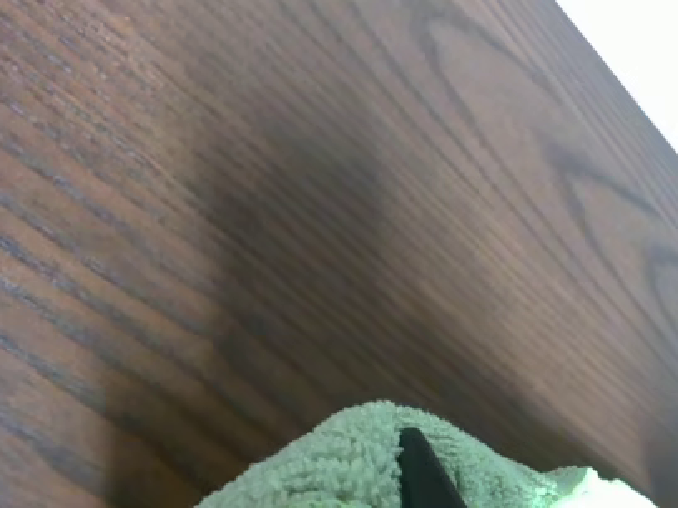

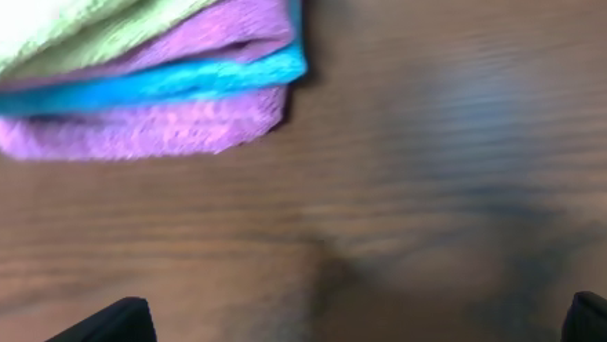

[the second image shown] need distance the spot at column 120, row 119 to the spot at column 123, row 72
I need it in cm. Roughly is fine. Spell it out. Five centimetres.
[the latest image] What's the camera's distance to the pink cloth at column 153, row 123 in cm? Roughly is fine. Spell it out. Twenty-three centimetres.
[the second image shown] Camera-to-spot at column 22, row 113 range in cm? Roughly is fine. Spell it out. Twenty-two centimetres.
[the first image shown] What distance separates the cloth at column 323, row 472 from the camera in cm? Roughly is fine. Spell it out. Eight centimetres.
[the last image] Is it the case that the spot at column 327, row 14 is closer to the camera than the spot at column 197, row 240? No.
